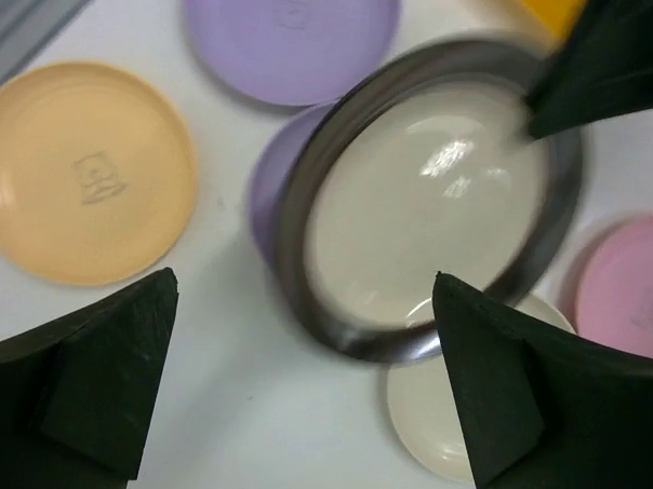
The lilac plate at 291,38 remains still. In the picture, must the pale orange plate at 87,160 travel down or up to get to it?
Up
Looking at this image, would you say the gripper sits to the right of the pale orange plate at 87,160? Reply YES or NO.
YES
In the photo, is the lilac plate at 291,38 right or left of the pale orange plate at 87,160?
Right
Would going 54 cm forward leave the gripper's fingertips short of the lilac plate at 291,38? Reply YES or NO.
NO
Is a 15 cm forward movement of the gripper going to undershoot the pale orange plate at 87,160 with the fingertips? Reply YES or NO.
YES
